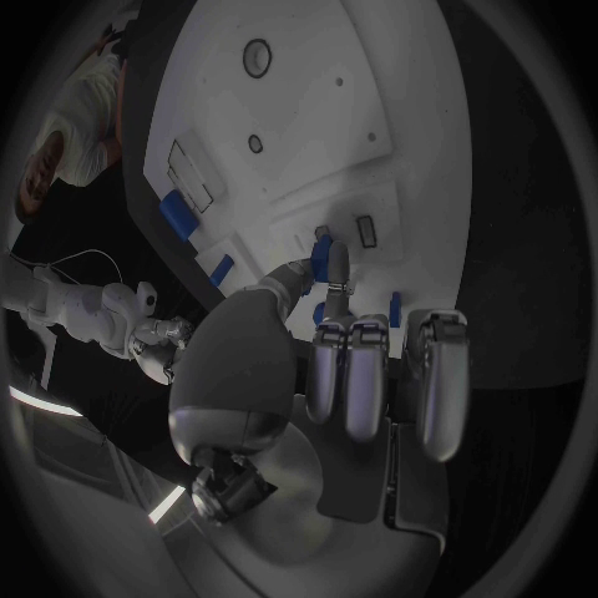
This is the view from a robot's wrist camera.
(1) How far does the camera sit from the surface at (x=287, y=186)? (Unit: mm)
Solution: 114 mm
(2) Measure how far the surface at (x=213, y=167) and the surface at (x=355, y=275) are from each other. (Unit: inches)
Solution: 6.3 in
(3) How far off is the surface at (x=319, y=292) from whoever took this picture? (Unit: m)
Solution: 0.194 m
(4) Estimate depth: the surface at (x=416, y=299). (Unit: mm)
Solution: 138 mm
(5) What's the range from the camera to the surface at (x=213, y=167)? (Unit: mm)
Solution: 130 mm
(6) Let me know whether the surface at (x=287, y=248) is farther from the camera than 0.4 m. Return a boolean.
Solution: false
